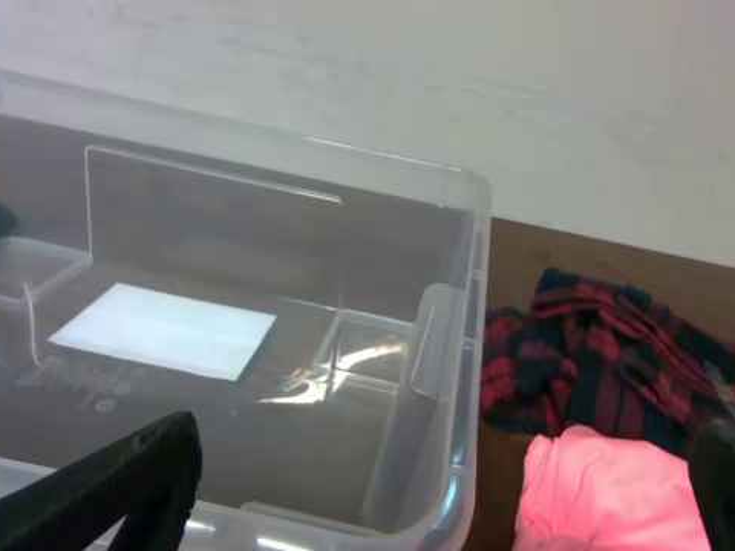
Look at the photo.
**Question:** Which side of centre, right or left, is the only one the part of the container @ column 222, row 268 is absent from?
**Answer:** right

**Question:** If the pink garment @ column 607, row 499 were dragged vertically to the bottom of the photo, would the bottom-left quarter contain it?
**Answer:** no

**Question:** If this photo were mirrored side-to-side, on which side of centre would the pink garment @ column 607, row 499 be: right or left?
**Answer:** left

